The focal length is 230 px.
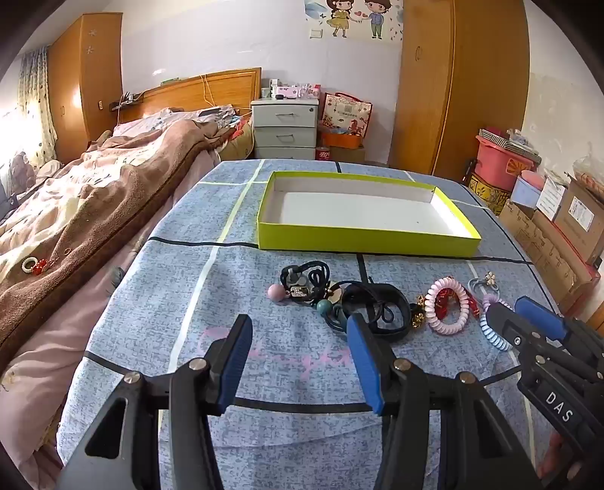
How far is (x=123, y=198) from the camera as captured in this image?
0.474 metres

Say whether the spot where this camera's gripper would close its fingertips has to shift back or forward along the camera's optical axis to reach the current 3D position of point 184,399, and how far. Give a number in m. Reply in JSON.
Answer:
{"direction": "back", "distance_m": 0.074}

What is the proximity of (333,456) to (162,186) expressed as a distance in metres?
0.701

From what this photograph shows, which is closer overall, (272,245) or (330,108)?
(272,245)

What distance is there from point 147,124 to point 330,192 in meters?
1.782

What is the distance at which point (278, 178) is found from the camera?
1.114 ft

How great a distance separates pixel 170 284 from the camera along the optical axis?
0.667 ft

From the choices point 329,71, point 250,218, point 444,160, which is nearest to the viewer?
point 250,218

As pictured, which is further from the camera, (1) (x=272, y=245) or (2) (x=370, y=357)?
(1) (x=272, y=245)

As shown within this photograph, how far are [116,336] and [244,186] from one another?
0.956ft

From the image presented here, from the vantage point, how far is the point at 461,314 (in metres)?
0.176

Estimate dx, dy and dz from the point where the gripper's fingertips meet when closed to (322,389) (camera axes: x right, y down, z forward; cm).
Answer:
(1.6, 5.3, 0.8)

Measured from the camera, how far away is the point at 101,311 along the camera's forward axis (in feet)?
1.039

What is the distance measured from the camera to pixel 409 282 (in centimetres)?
21.6

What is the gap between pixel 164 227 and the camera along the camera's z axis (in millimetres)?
267

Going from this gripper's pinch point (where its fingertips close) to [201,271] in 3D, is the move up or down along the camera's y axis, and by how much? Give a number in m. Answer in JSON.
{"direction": "up", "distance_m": 0.023}

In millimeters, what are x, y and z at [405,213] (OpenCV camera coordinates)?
(158, -68, 313)

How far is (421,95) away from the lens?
947 millimetres

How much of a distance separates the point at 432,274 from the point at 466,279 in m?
0.051

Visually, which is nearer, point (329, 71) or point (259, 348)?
point (259, 348)

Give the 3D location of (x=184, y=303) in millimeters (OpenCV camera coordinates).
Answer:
(-102, 40, 188)

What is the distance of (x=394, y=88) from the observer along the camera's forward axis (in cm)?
131.3

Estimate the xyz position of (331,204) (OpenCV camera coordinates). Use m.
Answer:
(0.047, -0.079, 0.323)

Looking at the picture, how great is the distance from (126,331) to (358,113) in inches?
68.47

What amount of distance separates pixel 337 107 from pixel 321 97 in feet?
0.482

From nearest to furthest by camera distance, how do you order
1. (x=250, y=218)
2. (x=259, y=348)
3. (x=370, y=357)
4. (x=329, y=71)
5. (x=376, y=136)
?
(x=370, y=357), (x=259, y=348), (x=250, y=218), (x=329, y=71), (x=376, y=136)

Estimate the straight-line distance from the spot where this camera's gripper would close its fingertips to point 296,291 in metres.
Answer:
0.071
